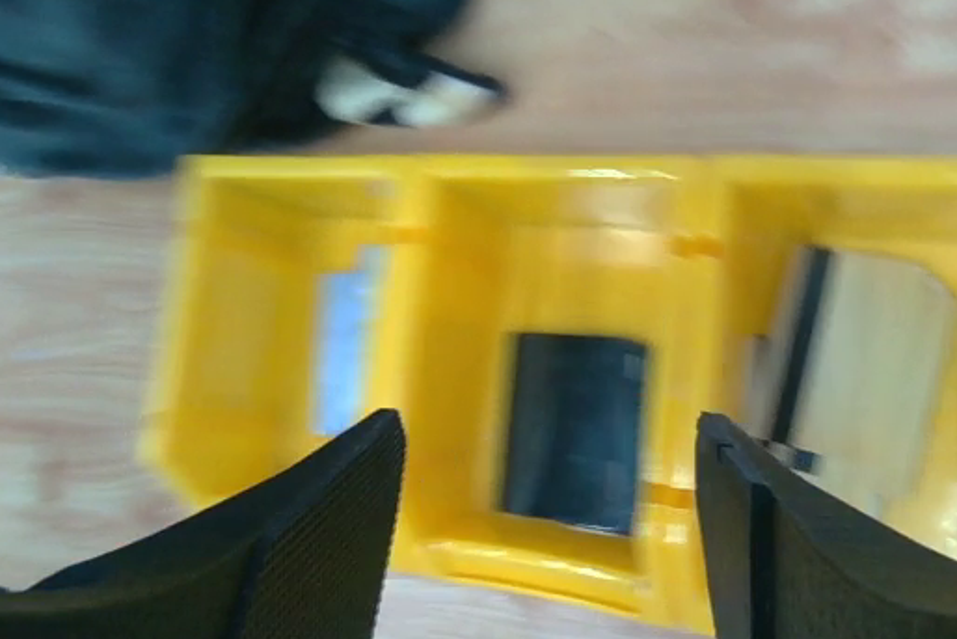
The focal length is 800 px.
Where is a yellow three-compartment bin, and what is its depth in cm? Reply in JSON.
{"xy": [635, 248], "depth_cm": 37.5}
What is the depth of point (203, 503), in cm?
38.2
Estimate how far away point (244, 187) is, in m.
0.37
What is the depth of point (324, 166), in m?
0.35
